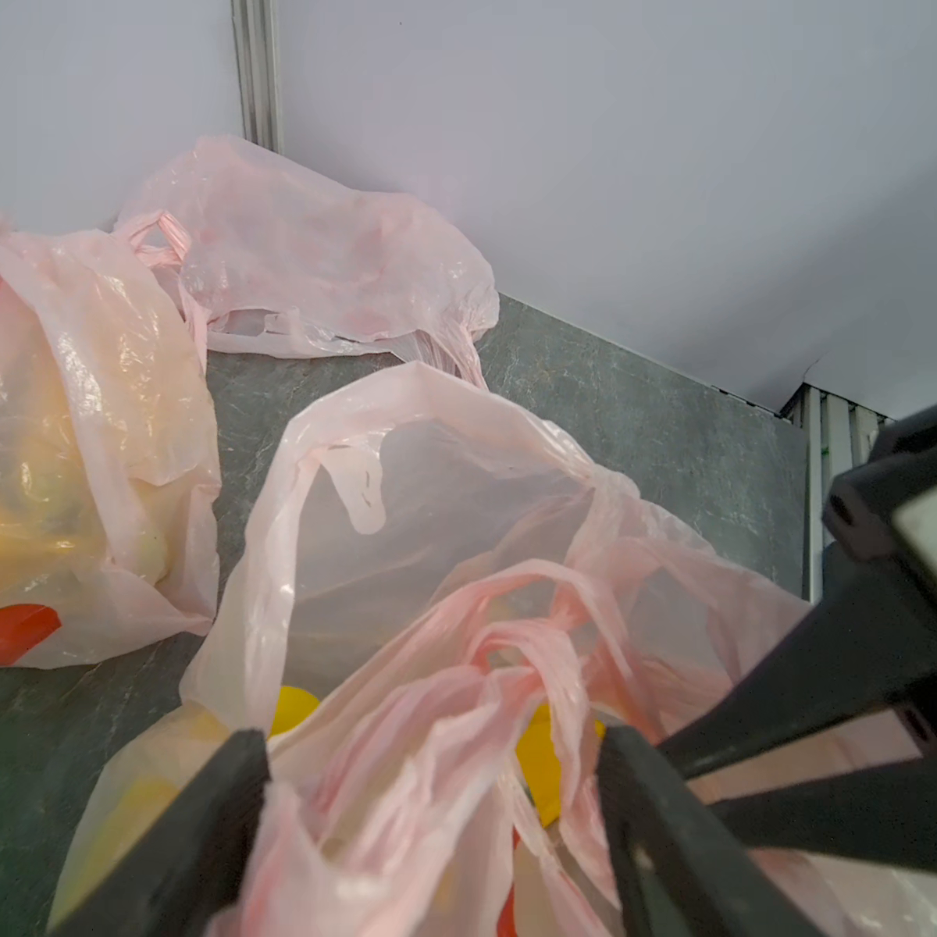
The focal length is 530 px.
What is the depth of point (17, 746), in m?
0.266
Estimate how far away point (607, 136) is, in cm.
52.9
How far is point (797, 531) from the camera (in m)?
0.443
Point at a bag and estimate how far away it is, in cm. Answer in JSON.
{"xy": [310, 268], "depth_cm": 54.6}
